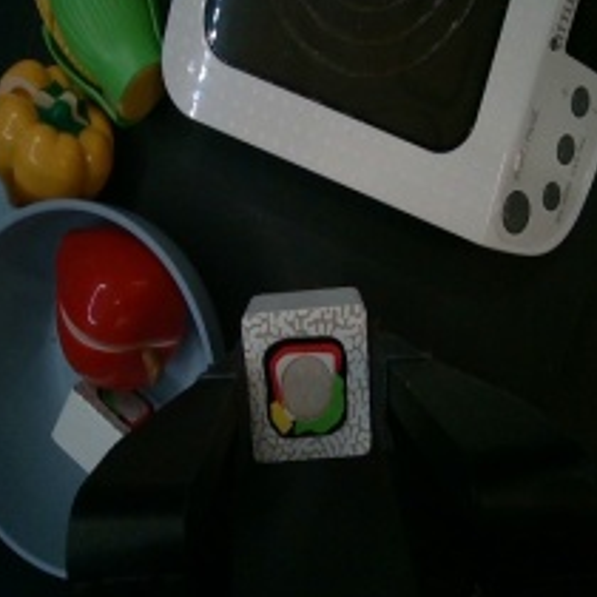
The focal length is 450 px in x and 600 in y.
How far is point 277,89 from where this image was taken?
187 mm

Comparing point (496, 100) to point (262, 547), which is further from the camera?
point (262, 547)

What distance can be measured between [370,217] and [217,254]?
3.14 inches

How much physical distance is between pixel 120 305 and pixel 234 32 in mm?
99

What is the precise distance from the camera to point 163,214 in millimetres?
233

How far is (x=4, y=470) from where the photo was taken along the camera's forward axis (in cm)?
20.6

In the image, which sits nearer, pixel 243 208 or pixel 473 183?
pixel 473 183

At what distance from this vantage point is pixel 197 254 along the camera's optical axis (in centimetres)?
23.3

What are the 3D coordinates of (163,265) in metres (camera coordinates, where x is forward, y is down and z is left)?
(0.188, -0.010, 0.057)

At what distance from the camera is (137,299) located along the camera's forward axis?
0.184m

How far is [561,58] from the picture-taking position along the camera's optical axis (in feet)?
0.558

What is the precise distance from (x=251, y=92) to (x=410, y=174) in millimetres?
72

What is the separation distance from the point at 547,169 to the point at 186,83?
0.153 meters

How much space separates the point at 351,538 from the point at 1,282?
0.198 meters

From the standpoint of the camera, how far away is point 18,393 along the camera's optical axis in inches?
8.72

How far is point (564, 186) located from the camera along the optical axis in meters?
0.179

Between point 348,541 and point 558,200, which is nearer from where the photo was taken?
point 558,200

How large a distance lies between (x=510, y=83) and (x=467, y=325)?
0.087 meters

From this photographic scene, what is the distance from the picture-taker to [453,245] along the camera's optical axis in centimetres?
21.6

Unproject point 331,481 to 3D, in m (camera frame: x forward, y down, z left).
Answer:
(0.238, 0.073, -0.017)

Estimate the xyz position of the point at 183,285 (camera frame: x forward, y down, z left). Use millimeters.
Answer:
(175, -4, 45)
